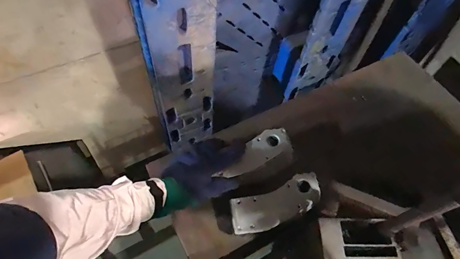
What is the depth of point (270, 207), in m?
0.55
